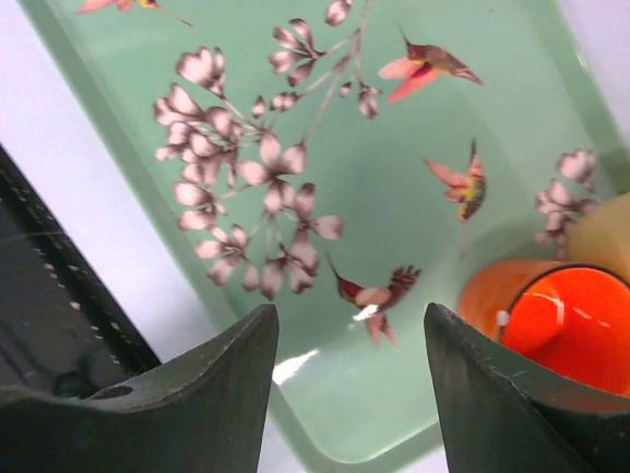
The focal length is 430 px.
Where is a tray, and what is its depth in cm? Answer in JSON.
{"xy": [260, 117], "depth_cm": 29.0}
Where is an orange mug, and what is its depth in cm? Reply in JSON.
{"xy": [571, 317], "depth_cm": 29.9}
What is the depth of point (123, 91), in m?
0.285
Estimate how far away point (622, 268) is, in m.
0.236
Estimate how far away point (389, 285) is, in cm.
30.4
